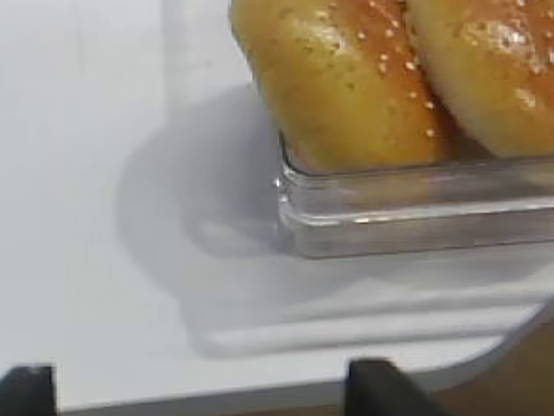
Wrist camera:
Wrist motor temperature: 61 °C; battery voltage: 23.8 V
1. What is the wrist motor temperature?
61 °C
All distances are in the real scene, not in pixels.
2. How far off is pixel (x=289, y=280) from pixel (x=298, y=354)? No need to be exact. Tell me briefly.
The estimated distance from pixel (x=289, y=280) to pixel (x=298, y=354) is 1 inch.
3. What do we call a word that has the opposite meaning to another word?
It is called an antonym.
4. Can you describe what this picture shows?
A clear plastic container holding shiny, seeded bread buns sits on a white surface, with dark gripper tips at the bottom edge.
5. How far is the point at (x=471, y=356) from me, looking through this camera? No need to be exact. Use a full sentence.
The camera sees the point at (x=471, y=356) at a depth of 12 inches.
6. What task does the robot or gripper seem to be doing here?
It seems to be handling food, perhaps picking up an item or putting one down.
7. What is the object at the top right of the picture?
It is golden-brown bread, like buns topped with sesame seeds.
